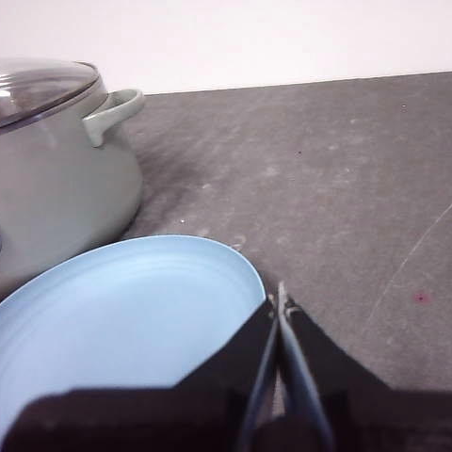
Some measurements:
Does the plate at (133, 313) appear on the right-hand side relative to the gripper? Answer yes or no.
no
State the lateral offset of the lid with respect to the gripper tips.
Roughly 27.2 cm to the left.
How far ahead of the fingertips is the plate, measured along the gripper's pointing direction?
Approx. 14.8 cm.
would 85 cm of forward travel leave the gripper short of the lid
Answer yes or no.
no
